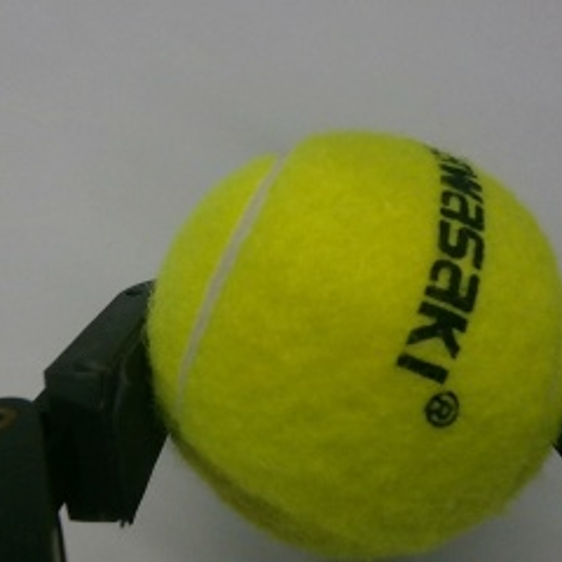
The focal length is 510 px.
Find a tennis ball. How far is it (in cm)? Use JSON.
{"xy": [361, 326], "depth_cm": 6.0}
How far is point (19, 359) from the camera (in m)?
0.142
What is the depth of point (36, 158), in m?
0.167
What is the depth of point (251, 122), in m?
0.172
